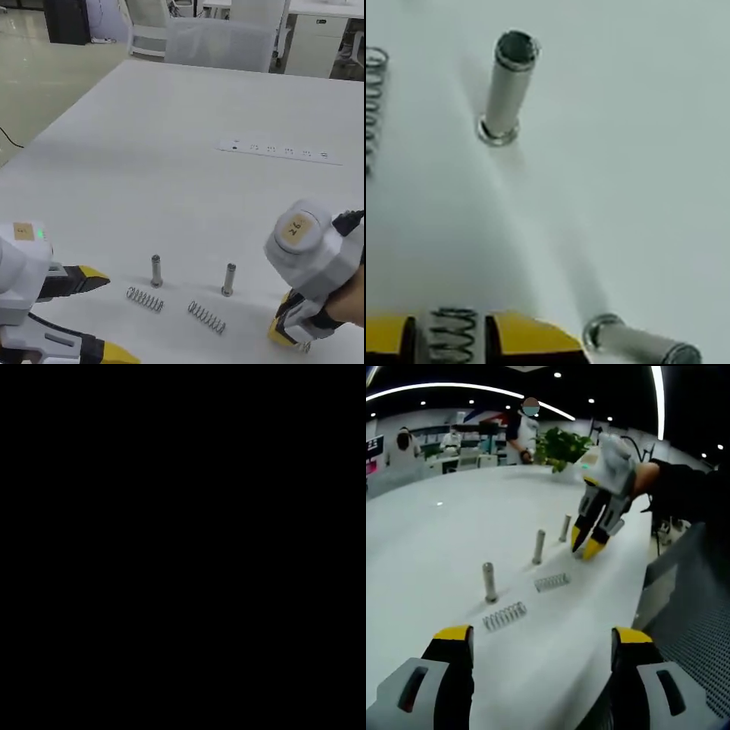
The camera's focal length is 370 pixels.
<question>depth of point (577, 252)
Round it. Answer in a sentence.</question>
<answer>Point (577, 252) appears at a camera distance of 14 centimeters.</answer>
<question>what is distance of point (438, 62) to the camera
Round it. Answer in a sentence.</question>
<answer>The picture puts point (438, 62) at a depth of 15 centimeters.</answer>
<question>what depth is point (701, 13) at
Round it. Answer in a sentence.</question>
<answer>Point (701, 13) has a depth from the camera of 20 centimeters.</answer>
<question>is the camera less than 5 centimeters away from point (500, 42)</question>
<answer>no</answer>
<question>What is the depth value of point (419, 173)? Round it. Answer in a sentence.</question>
<answer>The range from the camera to point (419, 173) is 13 centimeters.</answer>
<question>How far do you reckon point (459, 0) is from point (577, 252)? Round it. Answer in a sentence.</question>
<answer>A string stretched from point (459, 0) to point (577, 252) would measure 12 centimeters.</answer>
